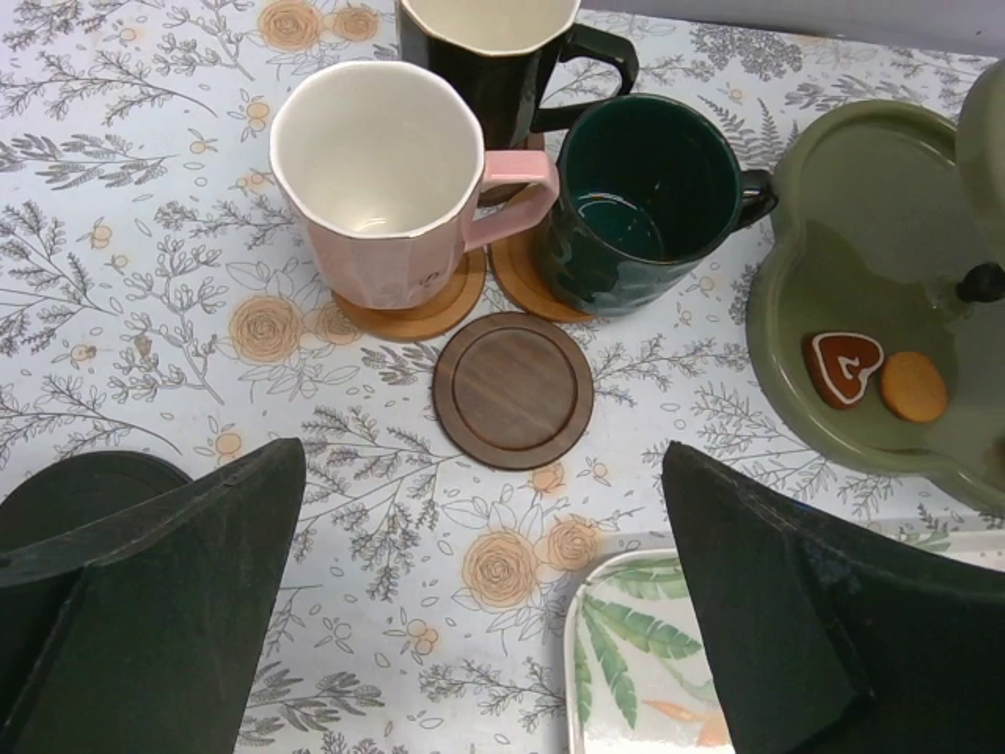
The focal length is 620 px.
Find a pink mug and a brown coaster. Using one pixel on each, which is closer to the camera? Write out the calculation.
Pink mug: pixel (379, 157), depth ~ 27.5 cm
Brown coaster: pixel (511, 377), depth ~ 34.3 cm
Comparison: 27.5 < 34.3
Closer to the camera: pink mug
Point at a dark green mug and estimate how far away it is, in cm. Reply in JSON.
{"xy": [657, 189], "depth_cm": 34.1}
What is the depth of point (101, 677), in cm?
7.3
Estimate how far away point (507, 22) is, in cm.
27.2
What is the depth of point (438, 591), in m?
0.317
